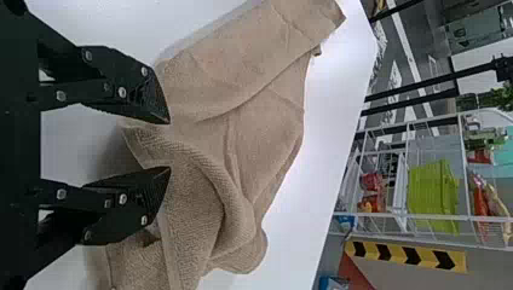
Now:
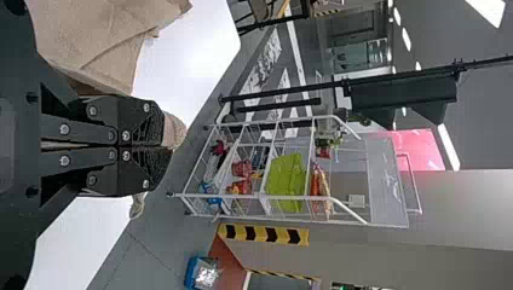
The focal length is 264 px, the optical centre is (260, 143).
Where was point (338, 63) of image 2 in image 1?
[455, 41]
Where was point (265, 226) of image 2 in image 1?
[402, 245]
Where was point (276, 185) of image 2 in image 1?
[422, 201]
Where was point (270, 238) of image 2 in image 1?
[410, 260]
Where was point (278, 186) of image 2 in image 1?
[426, 203]
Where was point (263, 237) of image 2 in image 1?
[401, 258]
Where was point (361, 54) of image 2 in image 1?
[488, 24]
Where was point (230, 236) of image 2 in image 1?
[359, 254]
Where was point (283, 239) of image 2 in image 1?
[429, 263]
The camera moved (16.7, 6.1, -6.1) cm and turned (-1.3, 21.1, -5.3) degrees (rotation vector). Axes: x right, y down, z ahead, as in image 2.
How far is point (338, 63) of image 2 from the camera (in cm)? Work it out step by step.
Match in image 1: (455, 41)
Lens distortion: small
With the camera's turn undone = (455, 41) rotated by (1.3, -21.1, 5.3) degrees = (340, 64)
Shift in x = 340 - 338 = 2 px, too small to triangulate
Depth ~ 1150.3 cm
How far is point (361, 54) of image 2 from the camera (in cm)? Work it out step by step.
Match in image 1: (488, 24)
Lens distortion: small
With the camera's turn undone = (488, 24) rotated by (1.3, -21.1, 5.3) degrees = (363, 55)
Shift in x = 363 - 361 = 2 px, too small to triangulate
Depth ~ 1110.1 cm
